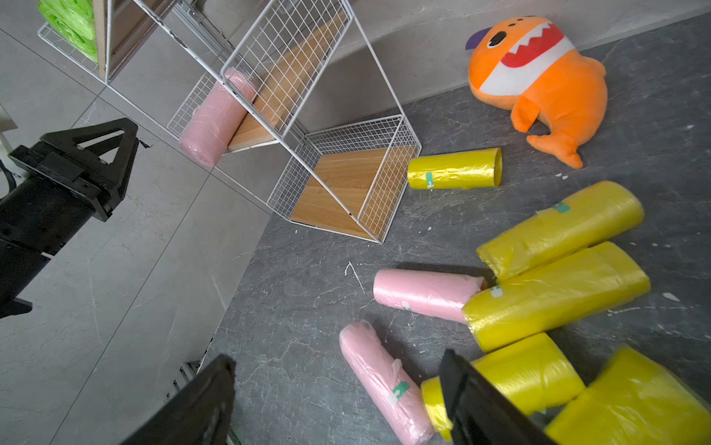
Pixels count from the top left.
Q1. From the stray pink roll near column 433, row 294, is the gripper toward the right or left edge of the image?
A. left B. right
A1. A.

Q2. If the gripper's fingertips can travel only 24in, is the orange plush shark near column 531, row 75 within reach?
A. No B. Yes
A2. B.

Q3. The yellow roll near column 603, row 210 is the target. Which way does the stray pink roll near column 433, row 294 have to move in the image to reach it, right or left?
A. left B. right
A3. B.

